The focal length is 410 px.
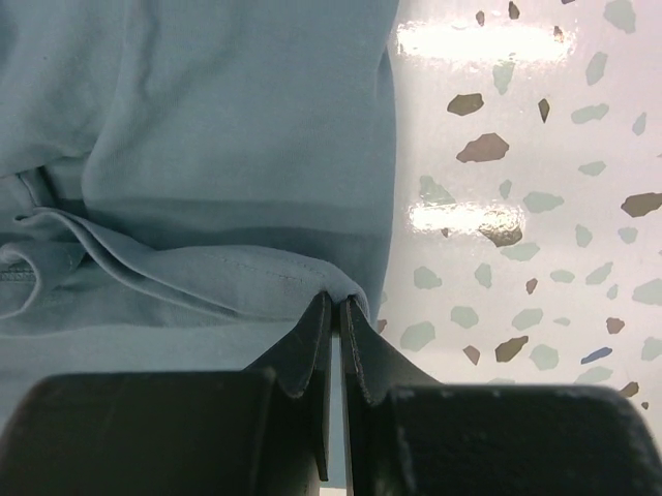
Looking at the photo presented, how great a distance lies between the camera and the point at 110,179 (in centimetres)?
17.1

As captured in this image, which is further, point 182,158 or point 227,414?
point 182,158

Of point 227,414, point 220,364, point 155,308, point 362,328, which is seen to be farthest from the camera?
point 220,364

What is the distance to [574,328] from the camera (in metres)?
0.207

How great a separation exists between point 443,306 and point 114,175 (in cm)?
16.3

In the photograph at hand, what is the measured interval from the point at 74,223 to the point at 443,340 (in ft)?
0.591

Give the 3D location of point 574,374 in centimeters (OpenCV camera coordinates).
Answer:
(12.9, 6.6, 22.1)

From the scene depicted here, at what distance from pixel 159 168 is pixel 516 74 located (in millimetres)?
149

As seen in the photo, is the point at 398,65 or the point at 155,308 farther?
the point at 155,308

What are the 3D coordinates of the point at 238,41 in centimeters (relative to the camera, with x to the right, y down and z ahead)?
(-3.7, -7.8, 14.9)

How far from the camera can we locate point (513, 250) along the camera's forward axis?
190 millimetres

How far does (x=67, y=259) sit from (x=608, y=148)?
23.3 cm

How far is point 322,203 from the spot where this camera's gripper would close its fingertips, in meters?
0.047

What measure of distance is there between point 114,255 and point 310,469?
5.07 inches

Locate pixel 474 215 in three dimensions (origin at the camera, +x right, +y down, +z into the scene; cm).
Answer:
(6.1, -1.8, 18.3)

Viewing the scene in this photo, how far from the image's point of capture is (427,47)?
154mm

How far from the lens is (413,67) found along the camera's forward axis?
0.158 m

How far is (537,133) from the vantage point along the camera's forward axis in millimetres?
166

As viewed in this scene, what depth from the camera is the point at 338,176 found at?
6.61 inches

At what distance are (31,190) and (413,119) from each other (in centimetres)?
16.5

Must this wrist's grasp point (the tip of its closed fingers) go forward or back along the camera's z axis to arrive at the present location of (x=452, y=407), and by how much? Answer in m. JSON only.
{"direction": "back", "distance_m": 0.117}

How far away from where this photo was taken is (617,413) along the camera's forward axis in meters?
0.032

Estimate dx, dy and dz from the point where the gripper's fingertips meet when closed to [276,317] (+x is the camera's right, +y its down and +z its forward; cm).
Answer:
(-2.4, 0.8, 1.9)

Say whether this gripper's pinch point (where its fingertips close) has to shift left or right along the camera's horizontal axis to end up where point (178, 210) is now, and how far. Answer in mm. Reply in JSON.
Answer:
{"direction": "left", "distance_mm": 69}

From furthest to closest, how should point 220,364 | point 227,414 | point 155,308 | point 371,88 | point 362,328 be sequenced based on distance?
1. point 220,364
2. point 155,308
3. point 371,88
4. point 362,328
5. point 227,414

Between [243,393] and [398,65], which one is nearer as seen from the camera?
[243,393]

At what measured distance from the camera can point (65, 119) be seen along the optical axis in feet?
0.521
